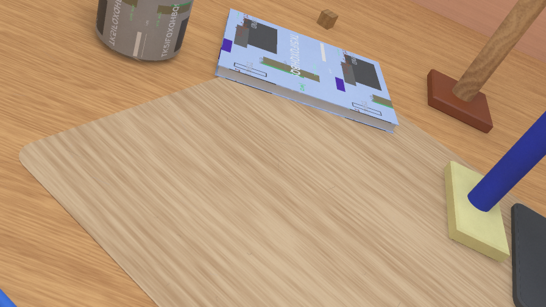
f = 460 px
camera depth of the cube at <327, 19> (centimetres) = 63.1
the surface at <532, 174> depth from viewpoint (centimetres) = 54.1
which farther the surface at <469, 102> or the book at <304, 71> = surface at <469, 102>
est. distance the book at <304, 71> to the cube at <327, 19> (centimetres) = 17.4
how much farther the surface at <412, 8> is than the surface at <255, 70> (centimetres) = 41.5
